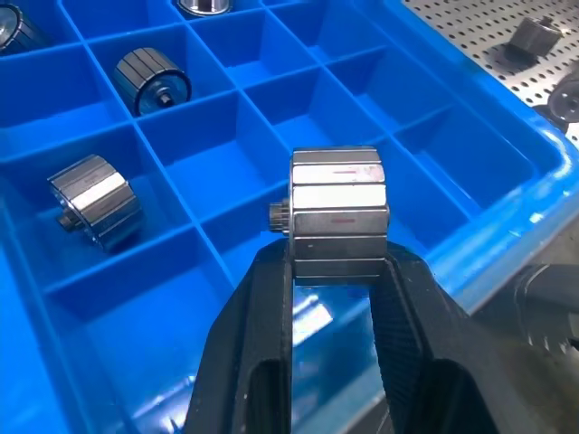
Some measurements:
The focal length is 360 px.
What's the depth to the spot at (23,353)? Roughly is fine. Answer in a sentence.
Looking through the camera, the spot at (23,353) is about 85mm away.

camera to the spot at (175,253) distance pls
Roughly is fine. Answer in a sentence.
From the viewpoint of this photo, the spot at (175,253) is 137mm away.

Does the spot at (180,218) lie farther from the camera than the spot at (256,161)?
no

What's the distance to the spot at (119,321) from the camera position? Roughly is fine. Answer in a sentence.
The picture puts the spot at (119,321) at a depth of 137mm.

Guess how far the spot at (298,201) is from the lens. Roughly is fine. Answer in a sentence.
The spot at (298,201) is at a depth of 86mm.

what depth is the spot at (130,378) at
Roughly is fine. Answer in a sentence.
Measured from the camera, the spot at (130,378) is 129mm away.

